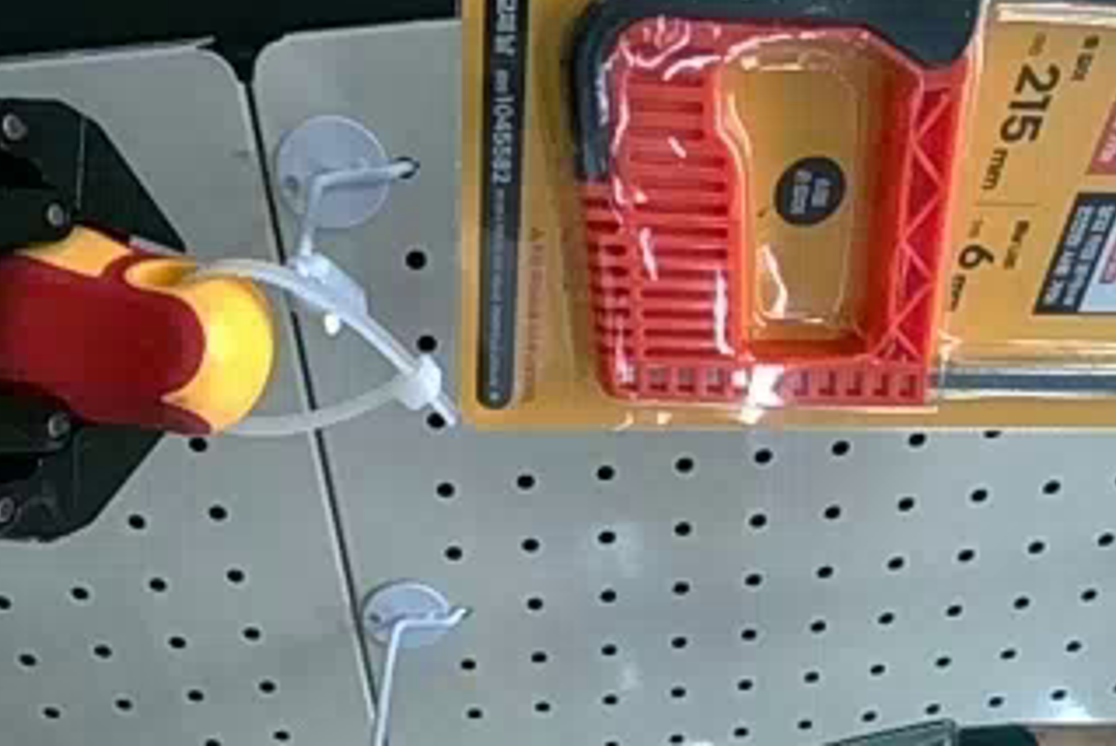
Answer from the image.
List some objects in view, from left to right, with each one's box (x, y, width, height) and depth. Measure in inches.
1. white pegboard hook: [276, 116, 144, 140]; 8.8 in
2. white pegboard hook: [364, 581, 105, 165]; 11.6 in

